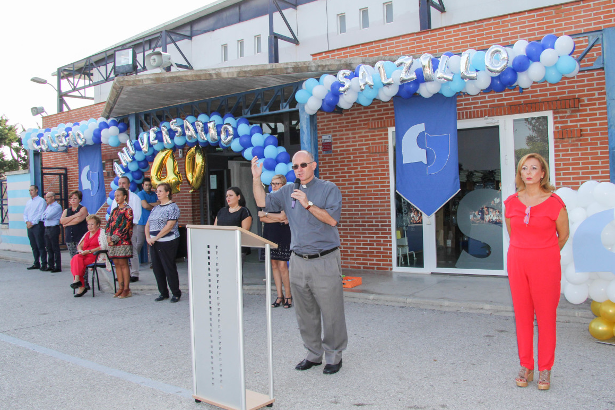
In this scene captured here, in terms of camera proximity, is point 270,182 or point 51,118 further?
point 51,118

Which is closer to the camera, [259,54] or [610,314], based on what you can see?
[610,314]

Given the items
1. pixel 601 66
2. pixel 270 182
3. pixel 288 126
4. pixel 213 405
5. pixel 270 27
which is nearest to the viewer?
pixel 213 405

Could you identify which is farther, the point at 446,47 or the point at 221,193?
the point at 221,193

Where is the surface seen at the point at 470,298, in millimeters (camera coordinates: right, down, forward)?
(2194, 1254, 6697)

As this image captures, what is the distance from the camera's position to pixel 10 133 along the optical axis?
38.2 meters

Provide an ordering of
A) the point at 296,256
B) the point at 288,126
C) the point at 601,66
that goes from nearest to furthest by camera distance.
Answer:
the point at 296,256 < the point at 601,66 < the point at 288,126

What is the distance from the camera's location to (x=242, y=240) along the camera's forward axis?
3.36 m

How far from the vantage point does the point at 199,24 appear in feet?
66.2

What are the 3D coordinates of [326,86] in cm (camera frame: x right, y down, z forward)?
(28, -176, 739)

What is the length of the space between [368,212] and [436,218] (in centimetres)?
126

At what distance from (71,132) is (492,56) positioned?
9.84m

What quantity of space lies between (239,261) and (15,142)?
42.0 metres

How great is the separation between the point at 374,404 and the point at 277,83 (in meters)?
6.14

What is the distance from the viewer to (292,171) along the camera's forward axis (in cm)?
763

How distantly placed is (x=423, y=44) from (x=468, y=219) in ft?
10.3

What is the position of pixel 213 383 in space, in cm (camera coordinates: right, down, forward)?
(-67, 127, 356)

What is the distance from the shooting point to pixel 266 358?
4763mm

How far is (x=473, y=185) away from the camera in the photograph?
27.6 ft

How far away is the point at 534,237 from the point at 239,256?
2.19 metres

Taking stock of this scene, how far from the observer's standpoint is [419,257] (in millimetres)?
8974

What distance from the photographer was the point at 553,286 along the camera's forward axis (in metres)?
3.67

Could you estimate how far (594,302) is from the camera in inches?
196
